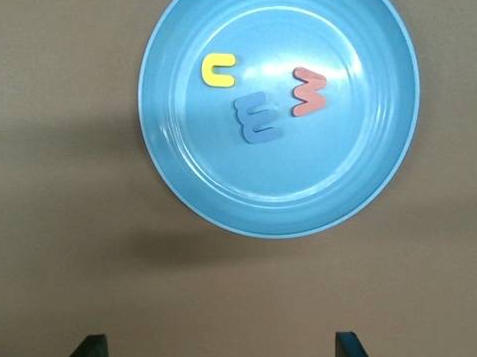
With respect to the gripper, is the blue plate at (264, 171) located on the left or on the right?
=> right
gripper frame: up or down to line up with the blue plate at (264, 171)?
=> up
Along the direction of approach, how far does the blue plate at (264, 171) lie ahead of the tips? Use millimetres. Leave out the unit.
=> 144
